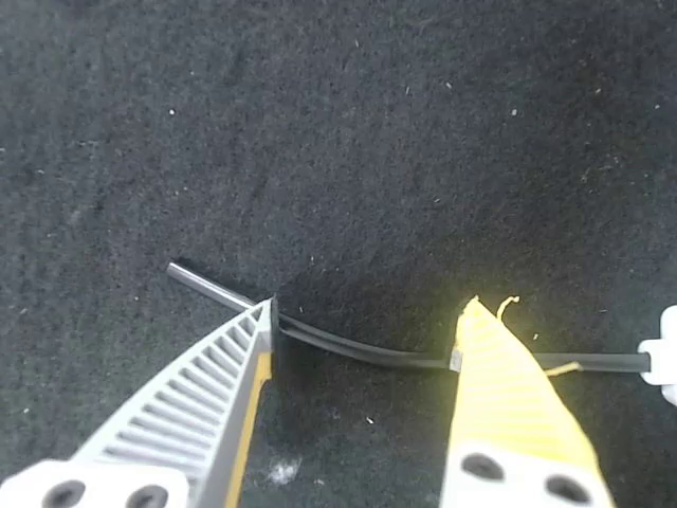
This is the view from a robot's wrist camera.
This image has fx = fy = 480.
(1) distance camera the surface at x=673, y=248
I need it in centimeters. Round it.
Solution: 14 cm.
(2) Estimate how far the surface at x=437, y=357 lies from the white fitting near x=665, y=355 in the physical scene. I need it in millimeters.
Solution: 60 mm.
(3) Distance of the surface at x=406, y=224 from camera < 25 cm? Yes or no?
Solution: Yes.
